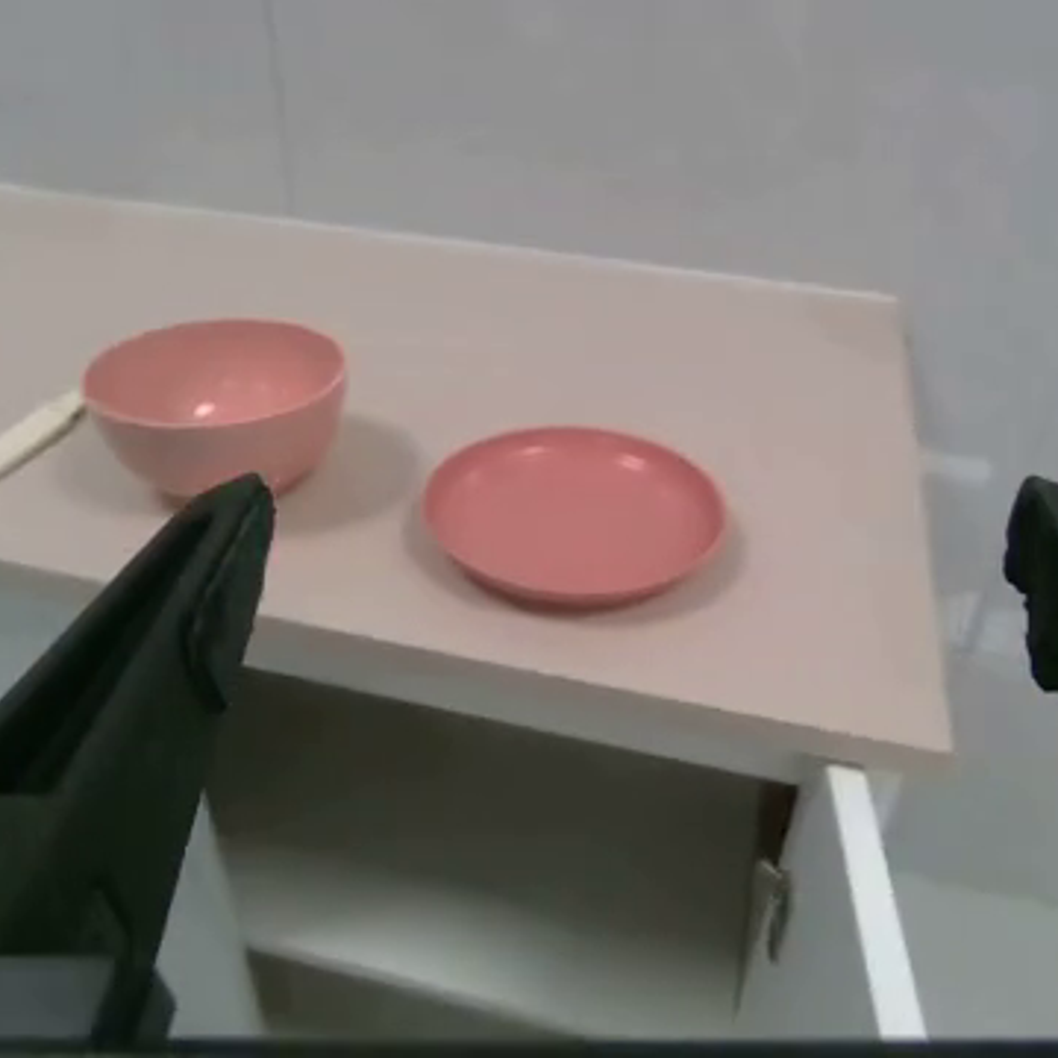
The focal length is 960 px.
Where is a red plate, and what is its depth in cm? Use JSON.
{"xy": [574, 515], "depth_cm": 54.7}
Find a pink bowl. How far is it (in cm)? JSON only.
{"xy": [210, 395], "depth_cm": 59.4}
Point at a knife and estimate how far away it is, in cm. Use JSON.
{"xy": [45, 424], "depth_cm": 60.2}
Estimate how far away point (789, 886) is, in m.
0.481
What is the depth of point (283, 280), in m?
0.826
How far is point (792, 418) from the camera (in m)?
0.643
